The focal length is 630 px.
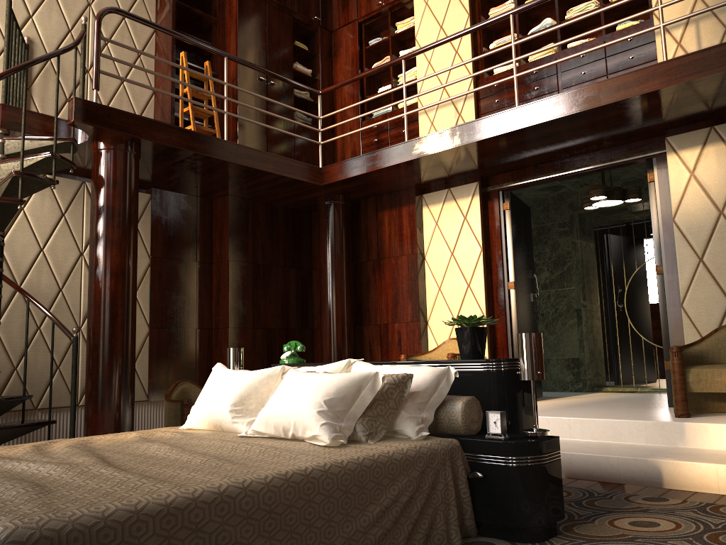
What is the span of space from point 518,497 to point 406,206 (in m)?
3.76

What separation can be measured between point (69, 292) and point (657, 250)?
4409mm

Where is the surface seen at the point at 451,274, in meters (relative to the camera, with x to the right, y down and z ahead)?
(0.77, 0.02, 5.47)

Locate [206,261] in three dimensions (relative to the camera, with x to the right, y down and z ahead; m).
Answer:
(-1.45, -0.10, 5.81)

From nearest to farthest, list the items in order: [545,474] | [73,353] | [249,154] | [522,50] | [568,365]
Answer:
1. [545,474]
2. [73,353]
3. [249,154]
4. [522,50]
5. [568,365]

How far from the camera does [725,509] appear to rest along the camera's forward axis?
2.64 metres

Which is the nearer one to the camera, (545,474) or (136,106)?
(545,474)

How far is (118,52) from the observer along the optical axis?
17.7ft

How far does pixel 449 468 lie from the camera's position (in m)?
2.27

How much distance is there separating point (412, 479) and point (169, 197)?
4197 millimetres

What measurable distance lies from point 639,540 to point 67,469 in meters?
1.93

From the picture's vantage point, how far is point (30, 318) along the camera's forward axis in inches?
182

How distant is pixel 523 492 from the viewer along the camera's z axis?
226 centimetres

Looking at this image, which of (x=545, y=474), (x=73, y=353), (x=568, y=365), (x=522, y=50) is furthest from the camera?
(x=568, y=365)

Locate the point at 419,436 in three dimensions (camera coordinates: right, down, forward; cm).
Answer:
(21, 61, 234)

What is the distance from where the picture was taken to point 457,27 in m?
5.64

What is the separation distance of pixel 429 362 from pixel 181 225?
351cm

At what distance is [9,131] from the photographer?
4.09 metres

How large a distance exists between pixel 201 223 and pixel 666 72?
3.97m

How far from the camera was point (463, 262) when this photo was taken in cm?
540

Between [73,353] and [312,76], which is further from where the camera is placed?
[312,76]

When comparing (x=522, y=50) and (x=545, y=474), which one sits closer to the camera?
(x=545, y=474)

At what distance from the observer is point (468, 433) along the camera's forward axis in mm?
2499
